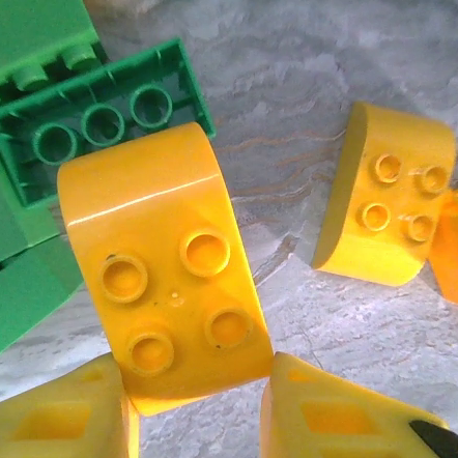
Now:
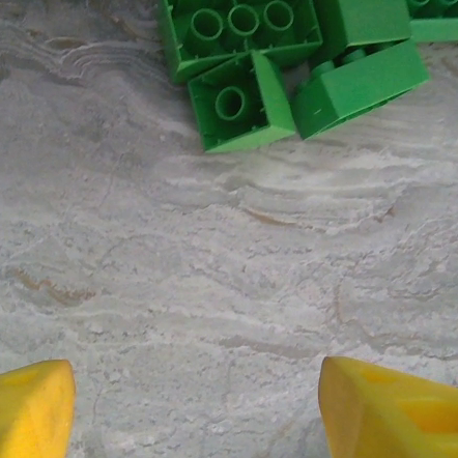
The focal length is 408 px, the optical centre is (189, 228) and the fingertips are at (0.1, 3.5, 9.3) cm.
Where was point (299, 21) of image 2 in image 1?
out of view
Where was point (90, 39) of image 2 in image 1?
out of view
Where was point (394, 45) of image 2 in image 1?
[16, 257]
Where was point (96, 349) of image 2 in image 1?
out of view
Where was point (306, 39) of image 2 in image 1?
out of view
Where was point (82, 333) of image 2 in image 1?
out of view
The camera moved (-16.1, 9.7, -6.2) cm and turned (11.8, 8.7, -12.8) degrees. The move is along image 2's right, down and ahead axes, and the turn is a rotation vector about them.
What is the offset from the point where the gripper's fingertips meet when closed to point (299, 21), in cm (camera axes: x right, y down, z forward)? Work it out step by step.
In image 1: out of view, so can't triangulate
Depth ≈ 17.4 cm
Right of the camera = (x - centre x) · depth / focal length = (299 - 189) · 17.4 / 408 = 4.7 cm
Down from the camera = (y - centre y) · depth / focal length = (21 - 228) · 17.4 / 408 = -8.8 cm
Offset = (right, down, depth) - fingertips = (4.7, -8.8, 17.4) - (0.1, 3.5, 9.3) = (4.6, -12.3, 8.1) cm
Is that point where the fingertips would close? no
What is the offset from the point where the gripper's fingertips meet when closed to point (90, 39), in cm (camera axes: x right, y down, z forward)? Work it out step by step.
In image 1: out of view, so can't triangulate
Depth ≈ 17.6 cm
Right of the camera = (x - centre x) · depth / focal length = (90 - 189) · 17.6 / 408 = -4.3 cm
Down from the camera = (y - centre y) · depth / focal length = (39 - 228) · 17.6 / 408 = -8.2 cm
Offset = (right, down, depth) - fingertips = (-4.3, -8.2, 17.6) - (0.1, 3.5, 9.3) = (-4.4, -11.7, 8.3) cm
Is that point where the fingertips would close? no
